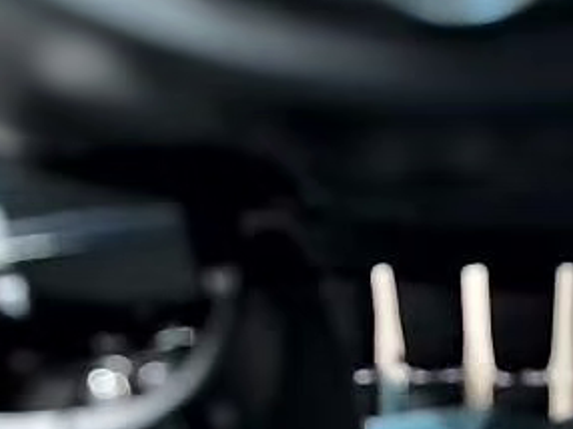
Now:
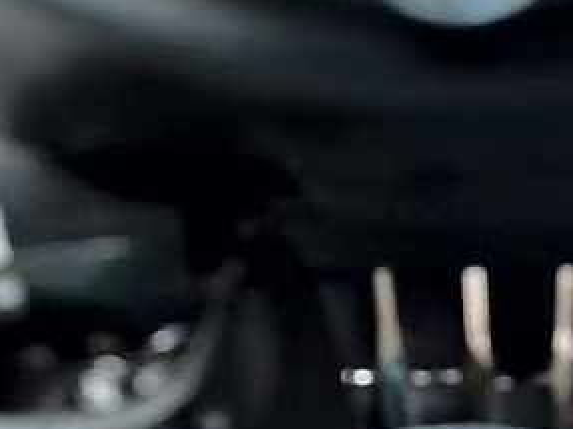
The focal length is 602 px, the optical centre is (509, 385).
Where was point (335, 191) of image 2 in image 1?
on the gripper
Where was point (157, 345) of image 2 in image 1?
moved
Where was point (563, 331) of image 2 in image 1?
moved
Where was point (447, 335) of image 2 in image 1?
moved
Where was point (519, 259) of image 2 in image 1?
on the gripper
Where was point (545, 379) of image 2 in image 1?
moved
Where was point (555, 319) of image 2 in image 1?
moved
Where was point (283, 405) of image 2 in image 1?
on the gripper
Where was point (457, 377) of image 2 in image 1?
moved
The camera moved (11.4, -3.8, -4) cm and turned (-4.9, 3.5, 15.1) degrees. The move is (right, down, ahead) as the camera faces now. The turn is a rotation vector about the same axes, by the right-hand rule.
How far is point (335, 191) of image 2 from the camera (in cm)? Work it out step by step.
Same point in image 1: it moves with the camera, so can't triangulate
Depth by eye ~ 5.9 cm
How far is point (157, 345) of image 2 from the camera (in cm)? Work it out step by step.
Same point in image 1: it moved, so can't triangulate
Depth by eye ~ 6.6 cm
